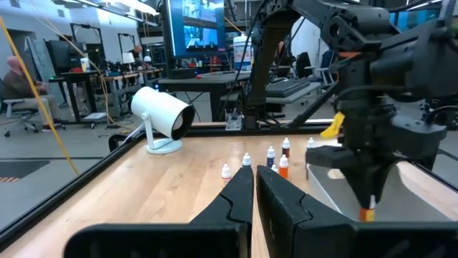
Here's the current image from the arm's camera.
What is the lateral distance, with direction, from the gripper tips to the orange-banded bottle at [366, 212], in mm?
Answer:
Right by 166mm.
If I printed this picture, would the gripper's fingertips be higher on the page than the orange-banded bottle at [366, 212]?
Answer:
Yes.
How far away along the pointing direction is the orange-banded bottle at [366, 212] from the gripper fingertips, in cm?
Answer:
Around 14.9cm.
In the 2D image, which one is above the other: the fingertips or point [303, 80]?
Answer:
Point [303, 80].
